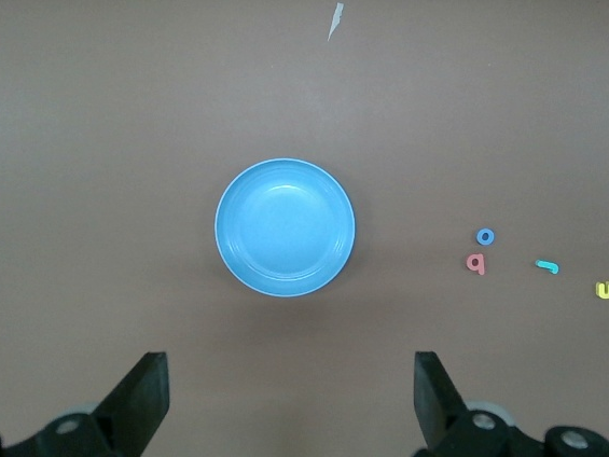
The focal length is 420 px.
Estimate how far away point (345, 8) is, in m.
0.587
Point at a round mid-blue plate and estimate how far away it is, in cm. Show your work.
Pixel: (286, 215)
Edge pixels: (216, 227), (355, 227)
Apparent size = 355 − 216 = 139 px
True size ≈ 19.7 cm
Depth = focal length × true size / apparent size = 420 × 19.7 / 139 = 59.5 cm
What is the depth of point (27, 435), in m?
0.641
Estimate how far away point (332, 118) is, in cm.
60.1
